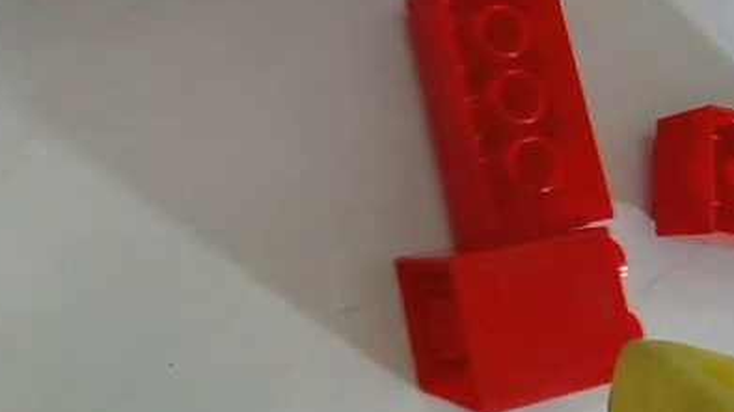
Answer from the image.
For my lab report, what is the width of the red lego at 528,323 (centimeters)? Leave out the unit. 3.0
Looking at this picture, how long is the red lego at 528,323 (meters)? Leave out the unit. 0.047
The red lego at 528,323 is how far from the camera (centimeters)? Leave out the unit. 14.8
